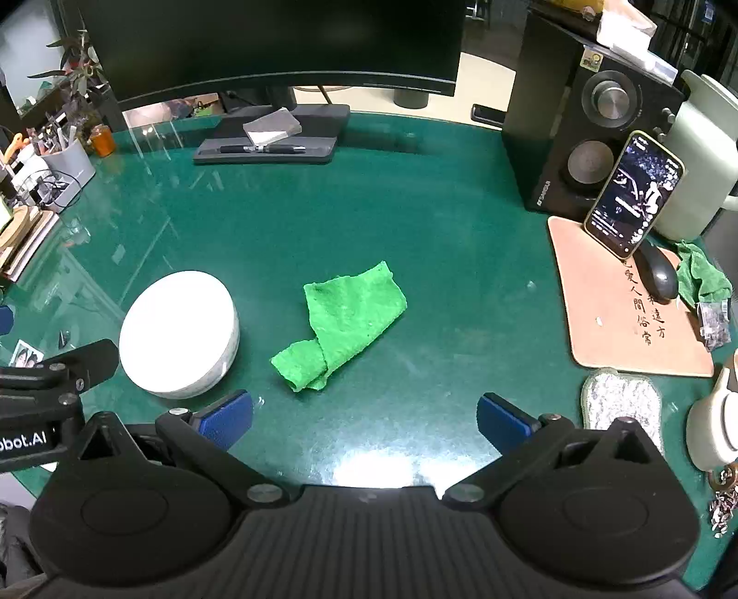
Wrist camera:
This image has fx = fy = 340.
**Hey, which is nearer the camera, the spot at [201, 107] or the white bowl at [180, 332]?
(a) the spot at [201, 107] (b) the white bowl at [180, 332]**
b

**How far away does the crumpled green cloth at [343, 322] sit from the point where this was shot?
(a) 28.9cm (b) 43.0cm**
a

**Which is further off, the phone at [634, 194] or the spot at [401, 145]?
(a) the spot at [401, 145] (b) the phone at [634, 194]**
a

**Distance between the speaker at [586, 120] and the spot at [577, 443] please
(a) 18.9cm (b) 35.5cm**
b

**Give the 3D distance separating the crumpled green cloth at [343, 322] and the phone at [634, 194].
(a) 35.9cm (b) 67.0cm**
a

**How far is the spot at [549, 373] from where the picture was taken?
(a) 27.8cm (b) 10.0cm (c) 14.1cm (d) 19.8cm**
a

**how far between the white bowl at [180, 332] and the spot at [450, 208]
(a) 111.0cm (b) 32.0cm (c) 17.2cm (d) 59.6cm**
b

